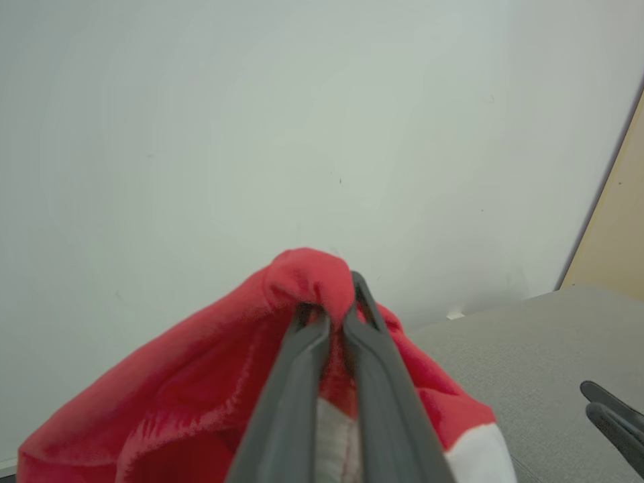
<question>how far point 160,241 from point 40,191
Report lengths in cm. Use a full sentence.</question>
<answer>The distance separating point 160,241 and point 40,191 is roughly 17.4cm.</answer>
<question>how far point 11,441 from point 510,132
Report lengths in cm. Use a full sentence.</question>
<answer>The distance separating point 11,441 and point 510,132 is roughly 134.5cm.</answer>
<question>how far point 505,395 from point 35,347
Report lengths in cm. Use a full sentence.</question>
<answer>The distance separating point 505,395 and point 35,347 is roughly 76.4cm.</answer>
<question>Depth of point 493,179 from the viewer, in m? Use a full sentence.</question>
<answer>Seen from the camera, point 493,179 lies at a depth of 0.984m.</answer>
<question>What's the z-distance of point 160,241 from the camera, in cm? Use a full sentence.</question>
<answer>Point 160,241 lies at roughly 55.6cm from the camera.</answer>
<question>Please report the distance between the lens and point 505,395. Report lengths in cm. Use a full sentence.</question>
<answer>The depth of point 505,395 is 50.8cm.</answer>
